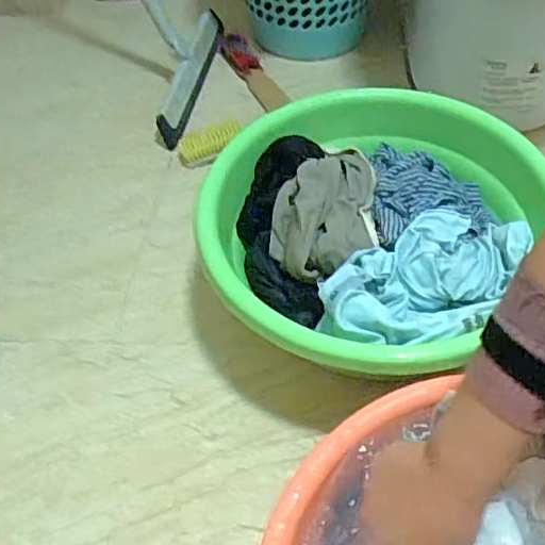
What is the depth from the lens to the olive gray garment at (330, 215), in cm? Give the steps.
Edge pixels: (318, 158), (318, 281)
Physical size parallel to the image plane ≈ 13.0 cm
Size in the image = 281 − 158 = 123 px
Focal length ≈ 610 px
Distance from the camera = focal length × physical size / size in the image = 610 × 13.0 / 123 = 64.5 cm
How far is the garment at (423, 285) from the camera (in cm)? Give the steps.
Edge pixels: (321, 283), (504, 294)
Physical size parallel to the image plane ≈ 17.8 cm
Size in the image = √((504 − 321)² + (294 − 283)²) = 183 px
Distance from the camera = focal length × physical size / size in the image = 610 × 17.8 / 183 = 59.3 cm
